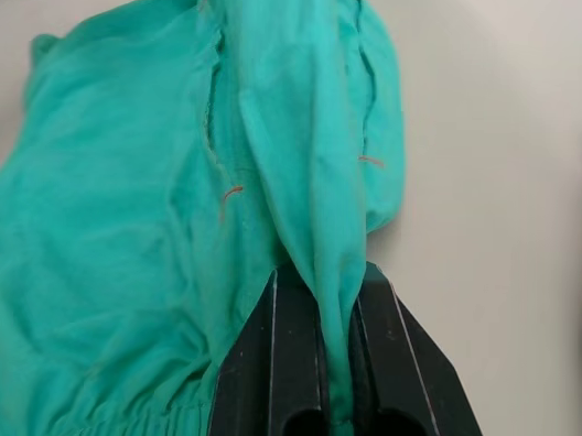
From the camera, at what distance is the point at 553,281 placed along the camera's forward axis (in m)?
0.13

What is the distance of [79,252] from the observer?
0.17m

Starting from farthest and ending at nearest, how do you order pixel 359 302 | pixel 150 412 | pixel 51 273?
pixel 51 273, pixel 150 412, pixel 359 302

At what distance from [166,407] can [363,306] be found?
0.187ft

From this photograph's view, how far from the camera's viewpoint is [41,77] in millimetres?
269

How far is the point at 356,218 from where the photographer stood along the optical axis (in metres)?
0.08

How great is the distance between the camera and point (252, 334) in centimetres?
6.7

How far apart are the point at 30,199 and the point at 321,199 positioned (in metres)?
0.19

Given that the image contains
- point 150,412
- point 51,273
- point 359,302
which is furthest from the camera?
point 51,273

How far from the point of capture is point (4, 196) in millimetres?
214

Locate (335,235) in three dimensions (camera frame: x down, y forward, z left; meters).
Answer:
(0.003, 0.073, -0.008)

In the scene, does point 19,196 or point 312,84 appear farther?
point 19,196

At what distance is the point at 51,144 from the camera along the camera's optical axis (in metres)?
0.24

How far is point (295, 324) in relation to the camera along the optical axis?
2.59 inches

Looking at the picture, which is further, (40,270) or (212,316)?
(40,270)

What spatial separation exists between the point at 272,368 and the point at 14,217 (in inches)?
7.54

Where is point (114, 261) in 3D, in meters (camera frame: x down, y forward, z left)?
(0.016, 0.155, 0.064)

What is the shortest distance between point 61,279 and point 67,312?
0.02m

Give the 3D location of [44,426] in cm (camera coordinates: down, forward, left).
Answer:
(5.6, 11.4, 6.7)

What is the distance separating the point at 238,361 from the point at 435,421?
0.093ft

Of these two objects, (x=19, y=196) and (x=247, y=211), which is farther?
(x=19, y=196)

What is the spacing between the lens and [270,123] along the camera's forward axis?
0.326 feet
